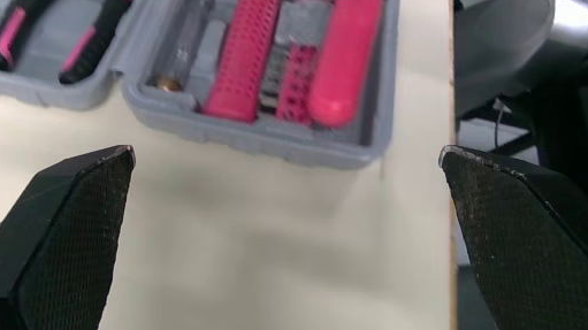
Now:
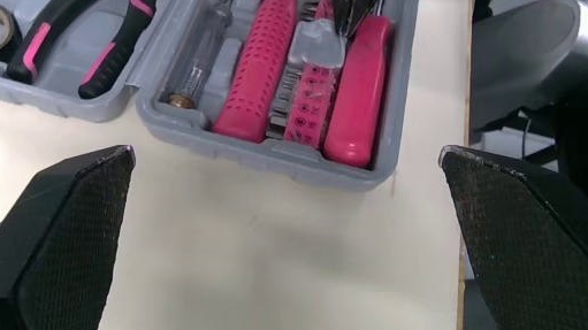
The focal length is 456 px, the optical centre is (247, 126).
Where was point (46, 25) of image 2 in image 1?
[21, 11]
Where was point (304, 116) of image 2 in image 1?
[295, 95]
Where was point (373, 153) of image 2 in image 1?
[365, 129]
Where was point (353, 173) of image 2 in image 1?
[347, 148]
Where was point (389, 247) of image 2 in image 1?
[388, 224]
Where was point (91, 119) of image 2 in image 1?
[73, 106]
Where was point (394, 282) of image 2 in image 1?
[394, 258]
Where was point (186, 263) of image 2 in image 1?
[183, 251]
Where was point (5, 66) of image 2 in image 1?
out of view
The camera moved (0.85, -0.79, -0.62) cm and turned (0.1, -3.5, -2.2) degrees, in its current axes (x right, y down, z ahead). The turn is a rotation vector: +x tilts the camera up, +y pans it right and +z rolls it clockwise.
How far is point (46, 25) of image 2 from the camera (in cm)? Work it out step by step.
In image 1: (21, 11)
Lens distortion: small
With the camera's turn undone = (21, 11) rotated by (-0.1, 3.5, 2.2) degrees = (59, 7)
Shift in y = 7 - 25 = -18 px
Pixels from centre = 7 - 126 = -119 px
Depth = (focal length · move down - pixels from centre · move ahead) / shift = (456 · (-0.79) - (-119) · (-0.62)) / (-18) = (-360.24 - 73.78) / (-18) = -434.02 / (-18) = 24.1 cm
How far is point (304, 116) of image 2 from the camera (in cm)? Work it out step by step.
In image 1: (295, 95)
Lens distortion: small
With the camera's turn undone = (295, 95) rotated by (-0.1, 3.5, 2.2) degrees = (325, 98)
Shift in x = 325 - 304 = 21 px
Pixels from centre = 325 - 247 = 78 px
Depth = (focal length · move right - pixels from centre · move ahead) / shift = (456 · 0.85 - 78 · (-0.62)) / 21 = (387.6 - (-48.36)) / 21 = 435.96 / 21 = 20.8 cm
